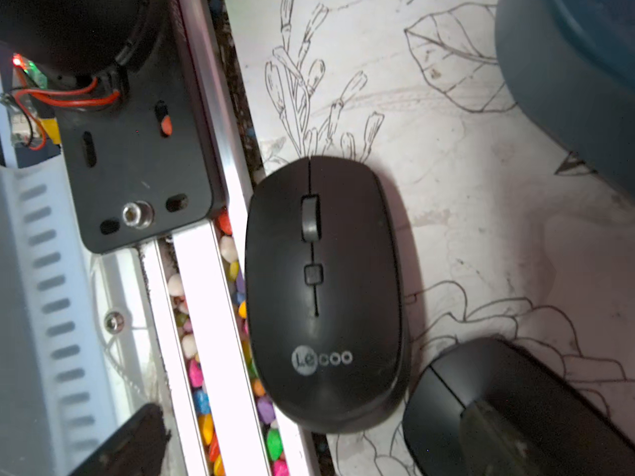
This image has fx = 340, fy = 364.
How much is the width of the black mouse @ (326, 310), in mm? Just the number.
55
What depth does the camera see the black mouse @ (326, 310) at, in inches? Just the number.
4.4
